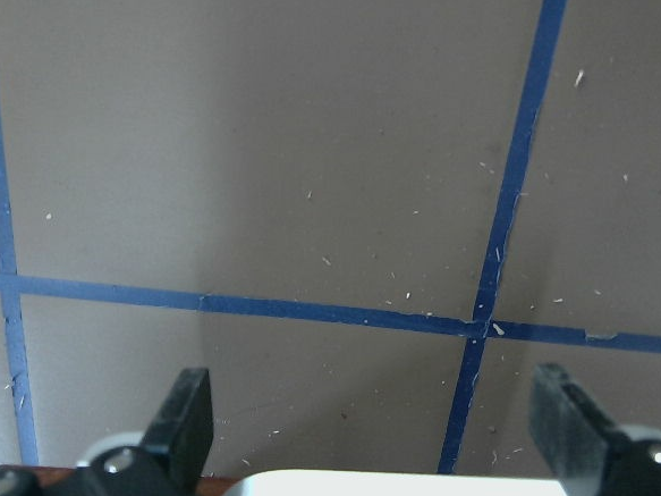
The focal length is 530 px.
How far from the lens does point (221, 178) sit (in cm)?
24.6

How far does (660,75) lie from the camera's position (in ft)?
0.74

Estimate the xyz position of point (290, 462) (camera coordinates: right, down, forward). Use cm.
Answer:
(-2.3, 12.2, 30.2)

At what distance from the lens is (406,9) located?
218 millimetres

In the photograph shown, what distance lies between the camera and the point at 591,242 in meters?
0.25

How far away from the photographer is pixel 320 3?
21.9 centimetres

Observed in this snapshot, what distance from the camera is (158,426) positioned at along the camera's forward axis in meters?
0.11

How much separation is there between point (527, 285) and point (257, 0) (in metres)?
0.18

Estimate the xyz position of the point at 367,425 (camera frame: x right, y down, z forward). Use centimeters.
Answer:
(2.1, 9.7, 29.2)

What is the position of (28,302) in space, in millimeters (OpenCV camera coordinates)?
(-155, 28, 272)

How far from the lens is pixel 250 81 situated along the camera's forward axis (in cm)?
23.0

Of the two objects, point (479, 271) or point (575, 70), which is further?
point (479, 271)

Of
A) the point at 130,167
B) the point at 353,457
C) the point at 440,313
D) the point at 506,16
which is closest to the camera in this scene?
the point at 506,16

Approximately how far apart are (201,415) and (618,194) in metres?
0.21

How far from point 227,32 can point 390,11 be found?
0.07m

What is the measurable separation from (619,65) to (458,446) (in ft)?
0.68

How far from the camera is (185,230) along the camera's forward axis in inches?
10.06

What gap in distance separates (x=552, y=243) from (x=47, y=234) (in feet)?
0.80

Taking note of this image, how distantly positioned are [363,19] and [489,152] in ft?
0.26

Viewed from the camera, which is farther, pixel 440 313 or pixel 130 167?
pixel 440 313

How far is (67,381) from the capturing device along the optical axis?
288 millimetres

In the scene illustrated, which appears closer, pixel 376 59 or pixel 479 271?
pixel 376 59

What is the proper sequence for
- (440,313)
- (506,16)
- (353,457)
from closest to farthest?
(506,16) < (440,313) < (353,457)
